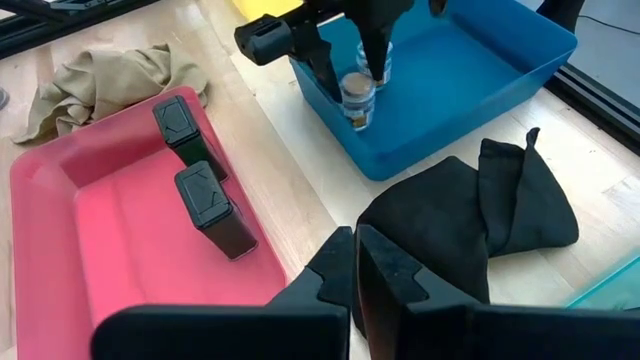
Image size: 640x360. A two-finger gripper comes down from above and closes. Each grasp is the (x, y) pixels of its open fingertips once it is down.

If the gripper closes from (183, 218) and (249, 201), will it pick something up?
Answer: Yes

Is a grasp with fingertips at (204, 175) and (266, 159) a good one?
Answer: No

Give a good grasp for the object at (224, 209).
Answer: [[186, 224], [243, 192]]

